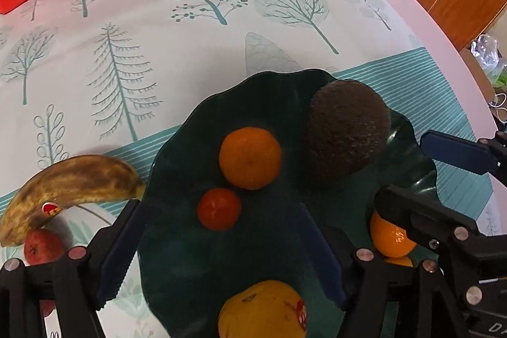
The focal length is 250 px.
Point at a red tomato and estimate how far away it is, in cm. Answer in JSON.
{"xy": [218, 207], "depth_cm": 14.2}
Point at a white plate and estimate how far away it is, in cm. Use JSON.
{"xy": [142, 329], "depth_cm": 13.7}
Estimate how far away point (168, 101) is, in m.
0.201
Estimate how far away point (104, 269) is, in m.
0.069
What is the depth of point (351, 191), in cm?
16.6
